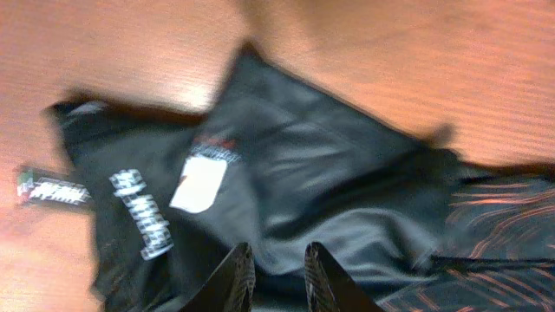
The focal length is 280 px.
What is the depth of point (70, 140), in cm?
15.6
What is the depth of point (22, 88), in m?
0.152
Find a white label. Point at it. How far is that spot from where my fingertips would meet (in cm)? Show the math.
Where the fingertips would meet: at (276, 256), depth ≈ 9.5 cm
White label: at (203, 172), depth ≈ 17.8 cm
Ahead = object depth - fingertip depth = 17.8 - 9.5 = 8.3 cm
Right of the fingertips ≈ -4.7 cm
Down from the fingertips ≈ -2.3 cm
Straight-line distance = √(ahead² + right² + down²) = √(8.3² + (-4.7)² + (-2.3)²) = 9.8 cm
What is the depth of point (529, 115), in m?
0.175
